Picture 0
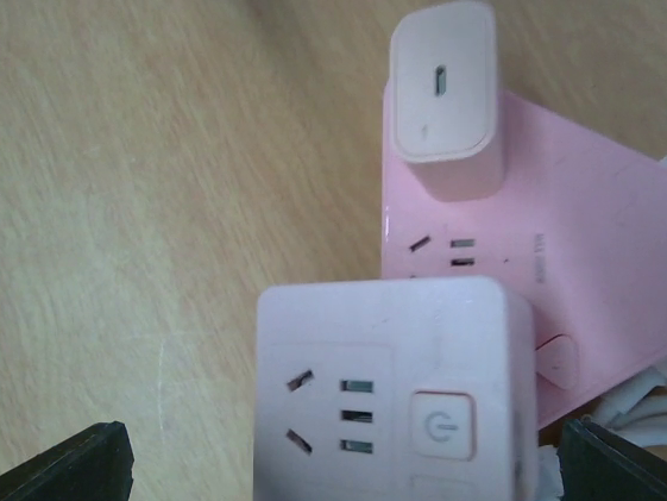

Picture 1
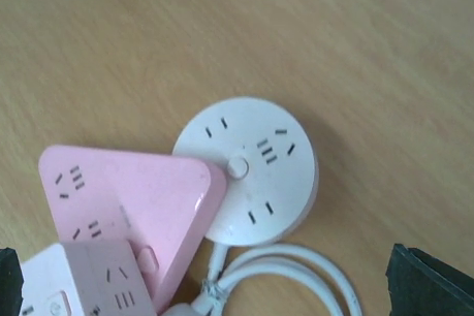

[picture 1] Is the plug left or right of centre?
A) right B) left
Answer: B) left
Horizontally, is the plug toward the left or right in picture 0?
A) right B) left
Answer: A) right
